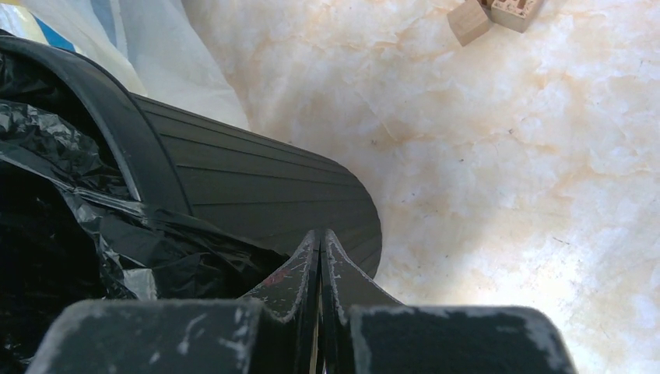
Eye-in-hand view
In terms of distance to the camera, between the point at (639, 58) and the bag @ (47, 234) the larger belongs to the point at (639, 58).
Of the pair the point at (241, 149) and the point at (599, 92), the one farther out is the point at (599, 92).
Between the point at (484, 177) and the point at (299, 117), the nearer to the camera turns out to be the point at (484, 177).
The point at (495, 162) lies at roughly 0.299 meters from the camera.
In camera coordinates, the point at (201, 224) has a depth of 0.110 meters.
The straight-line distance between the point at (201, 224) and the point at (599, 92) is 0.314 meters.
